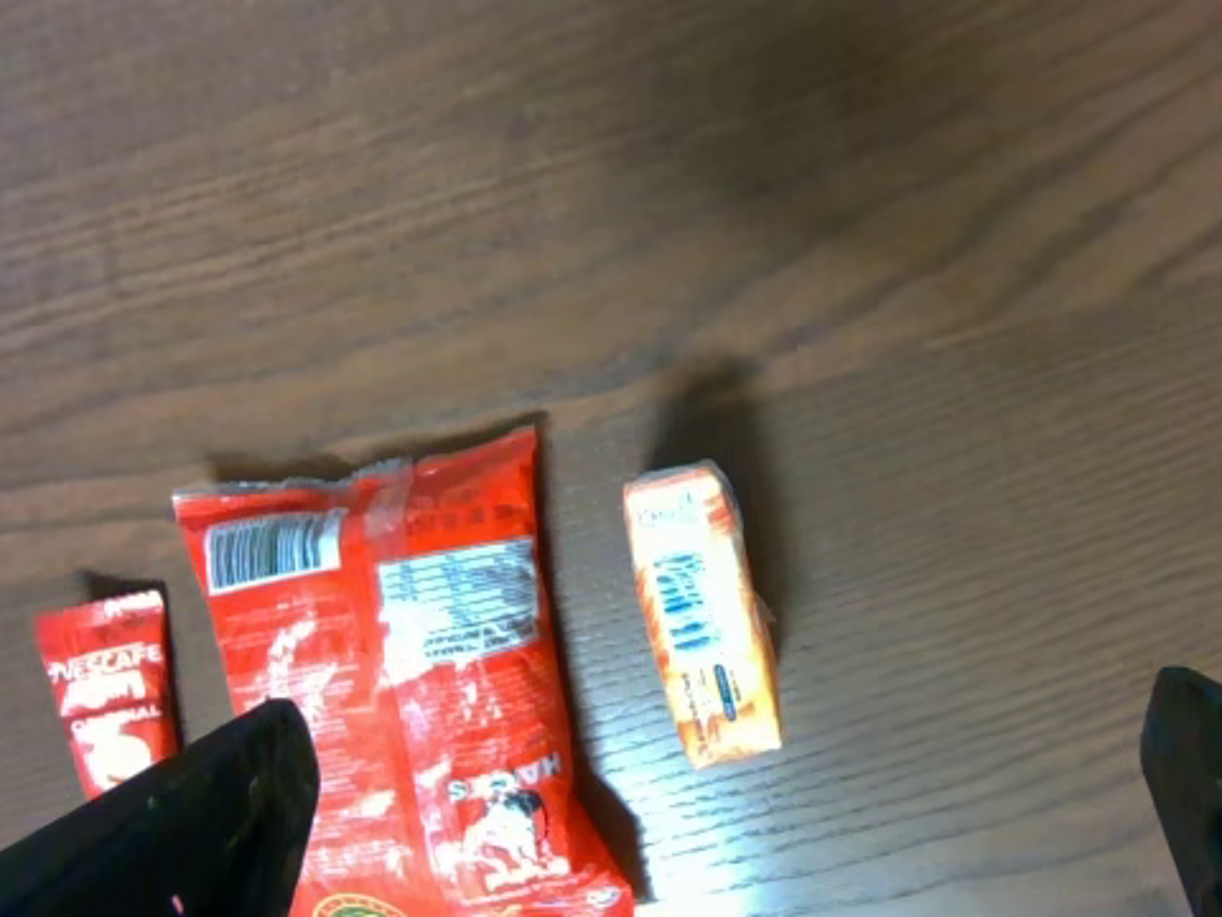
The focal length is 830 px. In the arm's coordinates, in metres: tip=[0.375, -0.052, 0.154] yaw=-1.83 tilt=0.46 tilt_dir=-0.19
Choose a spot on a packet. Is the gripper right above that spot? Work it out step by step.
Packet: pixel (696, 594)
Where the gripper would land: (725, 608)
Error right in the picture ≈ -0.007 m
Error up in the picture ≈ 0.003 m
Picture right, in the arm's axes = (cos(yaw), sin(yaw)) = (cos(-1.83), sin(-1.83)) = (-0.256, -0.967)
Picture up, in the arm's axes = (-sin(yaw), cos(yaw)) = (0.967, -0.256)
Move = error right × picture right + error up × picture up = -0.007 × (-0.256, -0.967) + 0.003 × (0.967, -0.256) = (0.005, 0.006) m
Goal = tip + move = (0.375, -0.052) + (0.005, 0.006) = (0.380, -0.046) m
Length of the move = √(0.005² + 0.006²) = 0.008 m
Lined up (within 0.02 m)? 0.008 < 0.02, so yes
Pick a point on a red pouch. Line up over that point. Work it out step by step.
Red pouch: pixel (100, 638)
Where the gripper would land: (725, 608)
Error right in the picture ≈ -0.198 m
Error up in the picture ≈ -0.018 m
Picture right, in the arm's axes = (cos(yaw), sin(yaw)) = (cos(-1.83), sin(-1.83)) = (-0.256, -0.967)
Picture up, in the arm's axes = (-sin(yaw), cos(yaw)) = (0.967, -0.256)
Move = error right × picture right + error up × picture up = -0.198 × (-0.256, -0.967) + (-0.018) × (0.967, -0.256) = (0.033, 0.196) m
Goal = tip + move = (0.375, -0.052) + (0.033, 0.196) = (0.408, 0.144) m
Length of the move = √(0.033² + 0.196²) = 0.199 m
Lined up already (within 0.02 m)? 0.199 ≥ 0.02, so no
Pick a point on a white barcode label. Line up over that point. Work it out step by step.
White barcode label: pixel (266, 548)
Where the gripper would land: (725, 608)
Error right in the picture ≈ -0.131 m
Error up in the picture ≈ 0.012 m
Picture right, in the arm's axes = (cos(yaw), sin(yaw)) = (cos(-1.83), sin(-1.83)) = (-0.256, -0.967)
Picture up, in the arm's axes = (-sin(yaw), cos(yaw)) = (0.967, -0.256)
Move = error right × picture right + error up × picture up = -0.131 × (-0.256, -0.967) + 0.012 × (0.967, -0.256) = (0.045, 0.124) m
Goal = tip + move = (0.375, -0.052) + (0.045, 0.124) = (0.420, 0.072) m
Length of the move = √(0.045² + 0.124²) = 0.132 m
Lined up already (within 0.02 m)? 0.132 ≥ 0.02, so no
